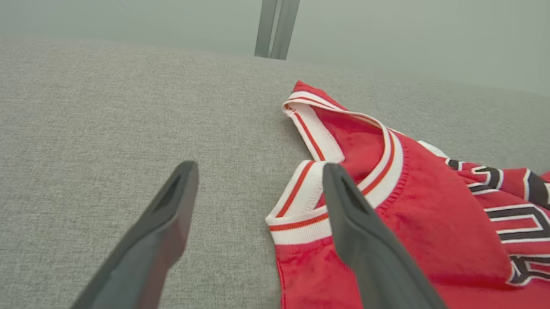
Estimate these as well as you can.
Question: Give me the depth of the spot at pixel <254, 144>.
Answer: 25.9 centimeters from the camera.

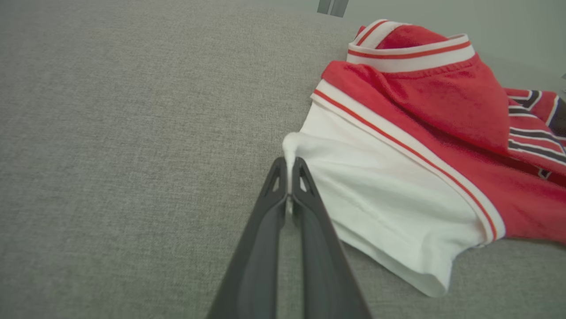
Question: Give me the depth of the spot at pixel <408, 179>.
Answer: 13.7 centimeters from the camera.

